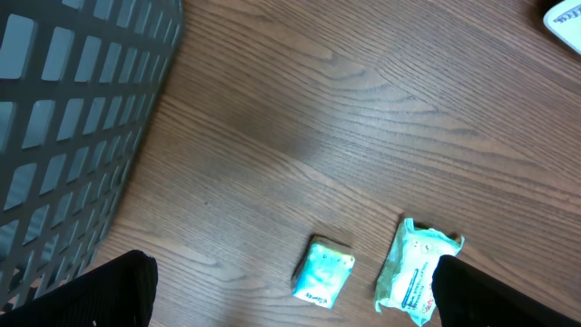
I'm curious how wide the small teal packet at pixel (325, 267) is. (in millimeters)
55 mm or so.
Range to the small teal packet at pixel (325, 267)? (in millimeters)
It's roughly 337 mm from the lens.
